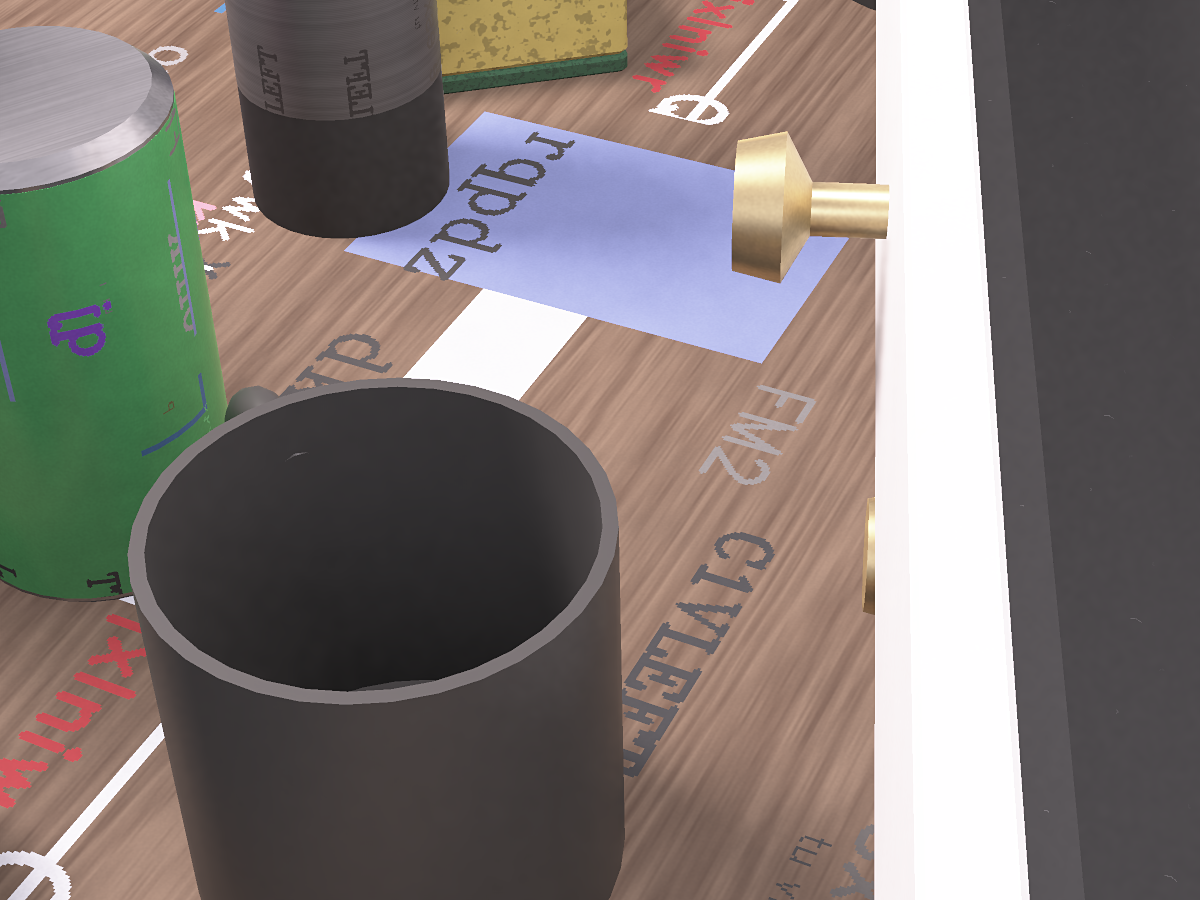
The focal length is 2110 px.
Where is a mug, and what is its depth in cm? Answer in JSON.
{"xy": [386, 595], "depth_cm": 46.0}
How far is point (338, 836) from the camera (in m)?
0.38
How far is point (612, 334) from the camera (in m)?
0.58
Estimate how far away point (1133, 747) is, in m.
0.33
